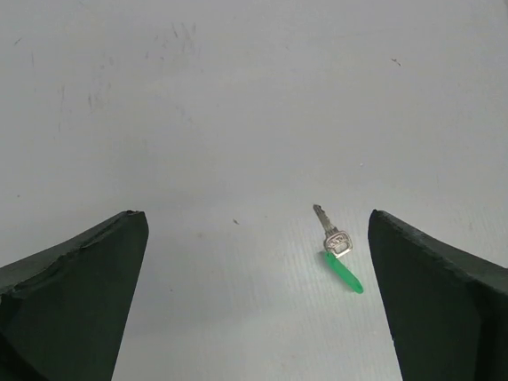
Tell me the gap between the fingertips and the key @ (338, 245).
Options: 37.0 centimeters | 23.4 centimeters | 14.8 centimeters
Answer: 23.4 centimeters
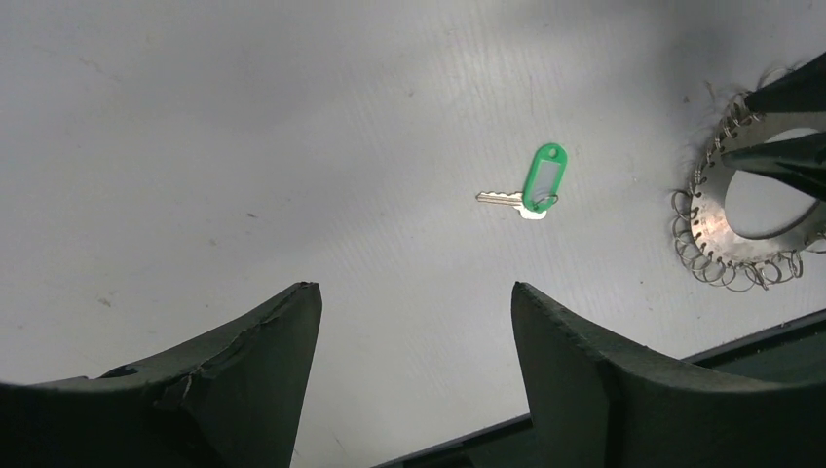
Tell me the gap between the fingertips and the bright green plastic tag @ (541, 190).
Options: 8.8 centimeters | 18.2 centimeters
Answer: 18.2 centimeters
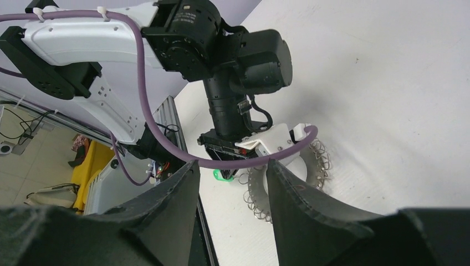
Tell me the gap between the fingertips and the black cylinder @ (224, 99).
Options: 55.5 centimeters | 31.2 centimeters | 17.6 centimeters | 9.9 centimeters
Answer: 17.6 centimeters
